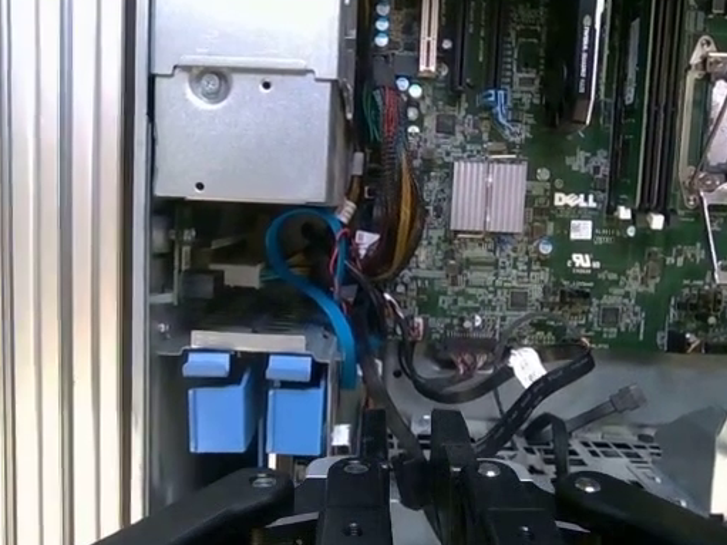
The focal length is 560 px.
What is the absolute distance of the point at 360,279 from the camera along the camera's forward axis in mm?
268

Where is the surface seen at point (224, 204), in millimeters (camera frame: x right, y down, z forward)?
(-62, -30, 249)

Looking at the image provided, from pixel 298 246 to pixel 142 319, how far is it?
101mm

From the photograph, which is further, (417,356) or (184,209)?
(417,356)

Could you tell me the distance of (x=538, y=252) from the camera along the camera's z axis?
341 millimetres

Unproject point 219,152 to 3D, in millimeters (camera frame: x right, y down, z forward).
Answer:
(-51, -42, 198)

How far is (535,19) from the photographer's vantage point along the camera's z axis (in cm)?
32.7

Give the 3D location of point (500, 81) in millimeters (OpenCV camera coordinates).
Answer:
(79, -111, 324)

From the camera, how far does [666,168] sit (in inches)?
13.09

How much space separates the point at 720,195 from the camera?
33.0 centimetres

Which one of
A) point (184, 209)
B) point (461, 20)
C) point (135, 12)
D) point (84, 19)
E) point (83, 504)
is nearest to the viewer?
point (135, 12)

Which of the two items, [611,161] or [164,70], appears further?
[611,161]

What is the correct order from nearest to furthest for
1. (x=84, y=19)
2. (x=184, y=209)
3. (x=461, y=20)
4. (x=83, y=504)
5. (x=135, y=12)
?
(x=135, y=12) < (x=184, y=209) < (x=461, y=20) < (x=84, y=19) < (x=83, y=504)

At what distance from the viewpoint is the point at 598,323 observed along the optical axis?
35.1cm

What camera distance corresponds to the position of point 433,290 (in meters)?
0.348

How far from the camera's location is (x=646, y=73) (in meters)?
0.304

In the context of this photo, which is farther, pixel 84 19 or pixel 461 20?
pixel 84 19

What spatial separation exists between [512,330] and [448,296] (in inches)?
1.78

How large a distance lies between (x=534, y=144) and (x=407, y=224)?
0.394ft

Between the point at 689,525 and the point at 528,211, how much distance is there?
10.41 inches

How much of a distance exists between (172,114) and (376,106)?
4.19 inches

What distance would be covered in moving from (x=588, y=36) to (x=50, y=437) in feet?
1.355

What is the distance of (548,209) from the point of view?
341 millimetres
